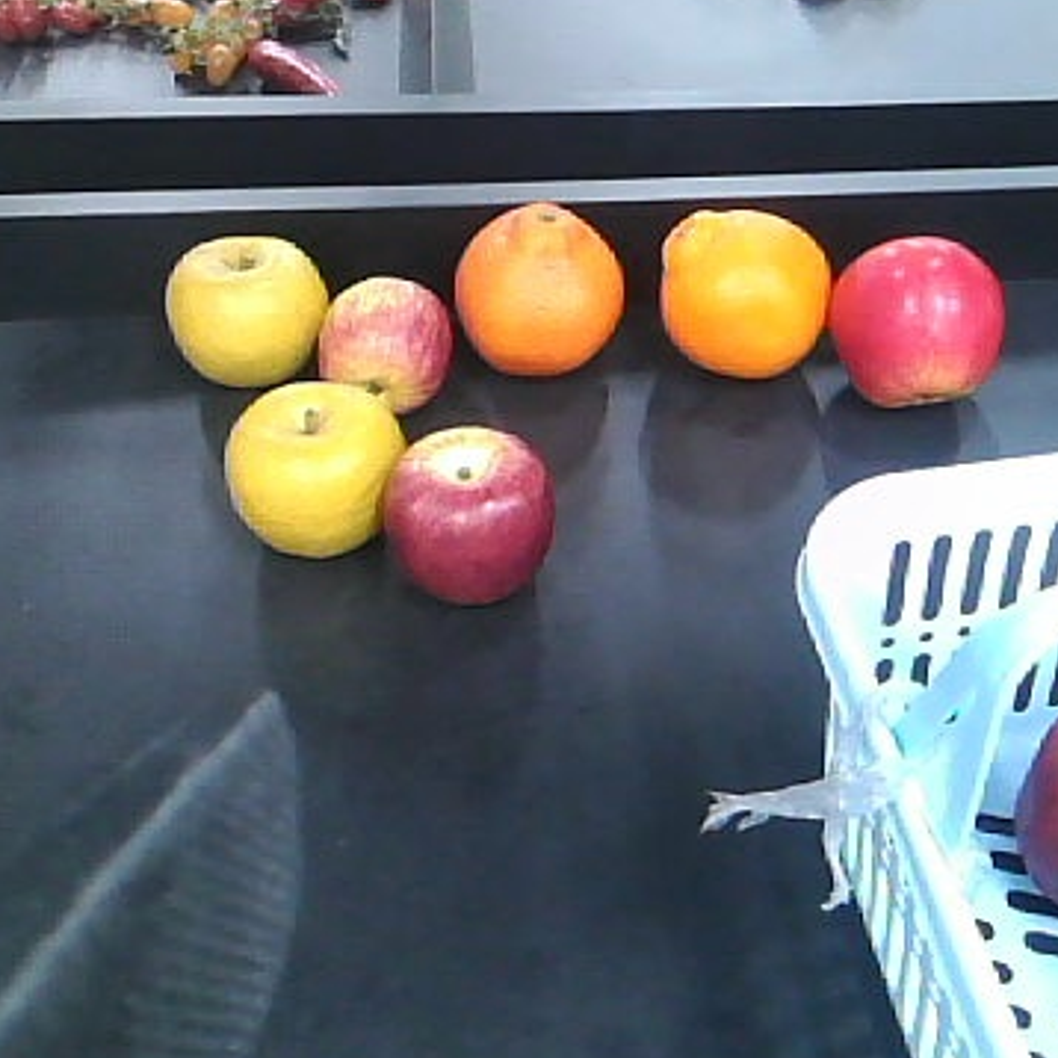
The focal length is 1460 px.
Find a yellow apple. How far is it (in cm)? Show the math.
Pixel: (249, 299)
Edge pixels: (166, 310), (323, 310)
Span in the image = 323 - 166 = 157 px
Physical span ≈ 7.7 cm
Distance from the camera = focal length * physical span / span in the image = 1460 * 7.7 / 157 = 71.6 cm
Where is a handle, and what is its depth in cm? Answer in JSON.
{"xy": [953, 722], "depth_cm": 41.2}
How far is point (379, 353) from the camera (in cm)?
73.8
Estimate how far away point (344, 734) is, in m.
0.617
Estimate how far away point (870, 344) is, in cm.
76.3
